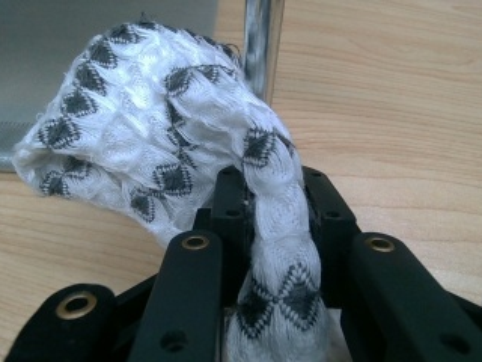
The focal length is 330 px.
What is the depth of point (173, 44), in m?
0.10
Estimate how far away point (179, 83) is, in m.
0.09
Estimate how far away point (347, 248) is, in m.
0.08
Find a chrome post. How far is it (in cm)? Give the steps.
Position in the image: (262, 38)
Opposite edges: (242, 48), (278, 52)
Size in pixels = √((278 − 242)² + (52 − 48)²) = 36 px
Real size ≈ 1.1 cm
Depth = focal length × real size / size in pixels = 330 × 1.1 / 36 = 10.1 cm
